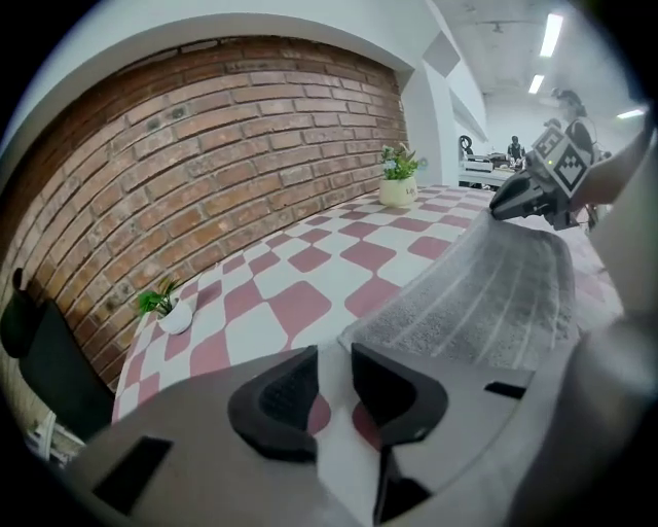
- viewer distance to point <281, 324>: 6.9 in
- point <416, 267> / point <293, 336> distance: 7.1 in
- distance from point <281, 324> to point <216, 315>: 5.3 in
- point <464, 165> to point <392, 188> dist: 55.3 in
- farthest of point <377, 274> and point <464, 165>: point <464, 165>
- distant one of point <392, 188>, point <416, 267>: point <392, 188>
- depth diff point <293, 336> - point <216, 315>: -2.2 in
